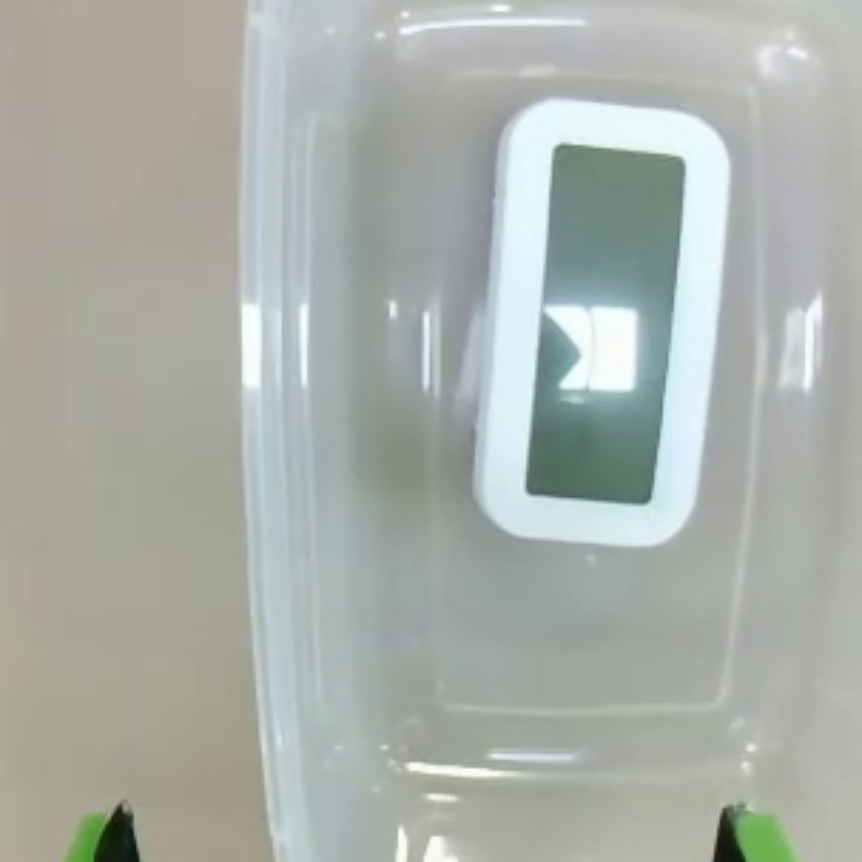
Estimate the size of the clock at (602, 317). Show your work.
Physical span ≈ 13.5 cm
Edge pixels: (585, 540), (619, 106)
Apparent span = √((619 − 585)² + (540 − 106)²) = 435 px
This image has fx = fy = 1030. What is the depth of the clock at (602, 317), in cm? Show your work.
Distance from the camera = focal length × physical span / apparent span = 1030 × 13.5 / 435 = 32.0 cm
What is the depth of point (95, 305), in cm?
35.8
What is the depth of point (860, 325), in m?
0.341
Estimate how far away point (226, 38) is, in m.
0.329
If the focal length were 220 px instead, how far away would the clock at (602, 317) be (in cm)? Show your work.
Distance from the camera = focal length × physical span / apparent span = 220 × 13.5 / 435 = 6.8 cm
